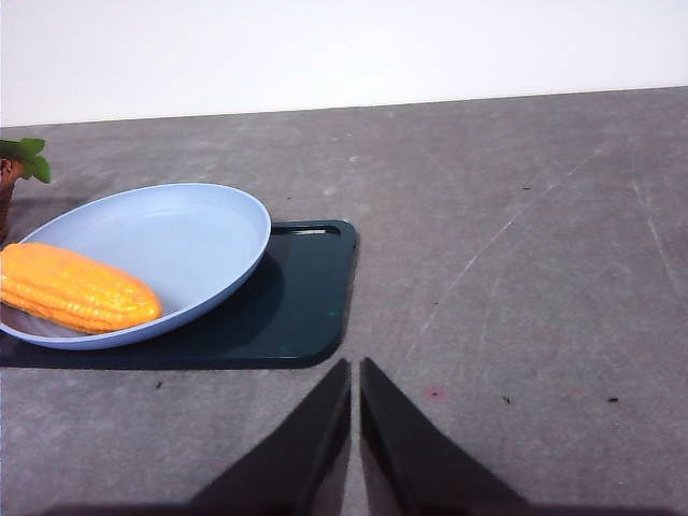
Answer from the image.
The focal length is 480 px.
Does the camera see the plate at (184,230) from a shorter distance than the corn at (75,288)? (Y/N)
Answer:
N
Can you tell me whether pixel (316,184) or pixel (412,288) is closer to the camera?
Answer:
pixel (412,288)
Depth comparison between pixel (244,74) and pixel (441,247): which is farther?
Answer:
pixel (244,74)
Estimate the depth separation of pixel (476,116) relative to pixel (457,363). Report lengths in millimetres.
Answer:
350
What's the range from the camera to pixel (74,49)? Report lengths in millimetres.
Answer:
690
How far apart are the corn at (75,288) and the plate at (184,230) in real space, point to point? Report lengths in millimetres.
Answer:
130
